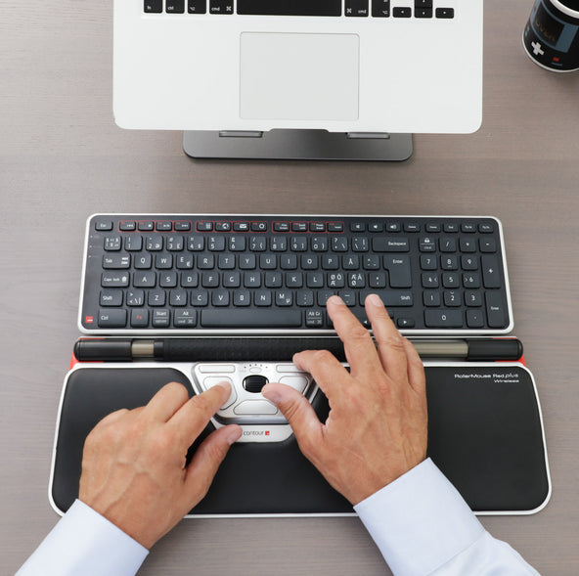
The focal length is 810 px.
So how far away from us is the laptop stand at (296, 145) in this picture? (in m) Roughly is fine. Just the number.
0.80
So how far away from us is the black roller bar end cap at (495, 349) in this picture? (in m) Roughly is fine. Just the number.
0.74
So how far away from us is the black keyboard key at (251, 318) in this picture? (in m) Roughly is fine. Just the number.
0.73
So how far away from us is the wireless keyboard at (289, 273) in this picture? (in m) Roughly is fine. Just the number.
0.75
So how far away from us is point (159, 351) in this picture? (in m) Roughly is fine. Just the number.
0.73
